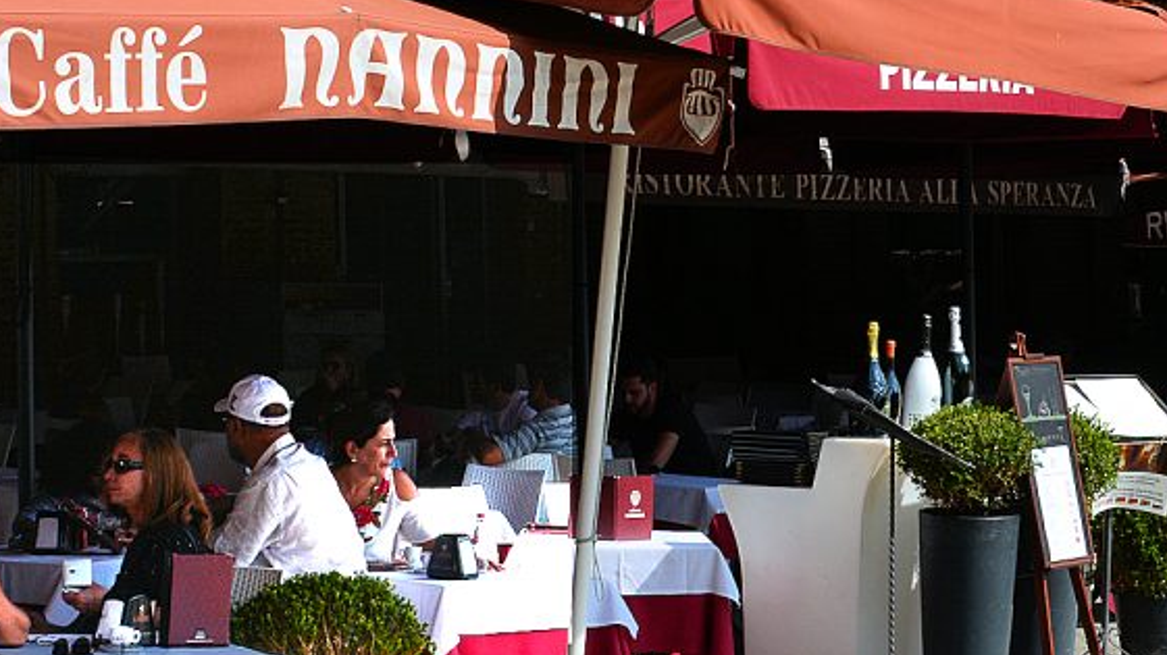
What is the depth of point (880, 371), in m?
9.562
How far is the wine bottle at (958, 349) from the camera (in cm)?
1020.3
